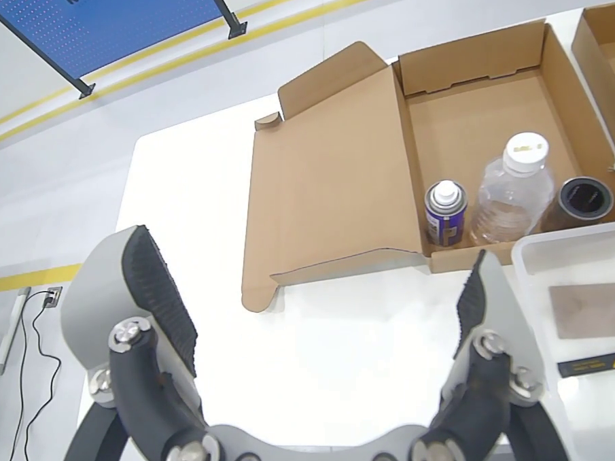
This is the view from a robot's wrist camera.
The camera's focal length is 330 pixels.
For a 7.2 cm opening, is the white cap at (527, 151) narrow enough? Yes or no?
Yes.
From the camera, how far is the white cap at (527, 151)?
Approx. 24.8 cm.
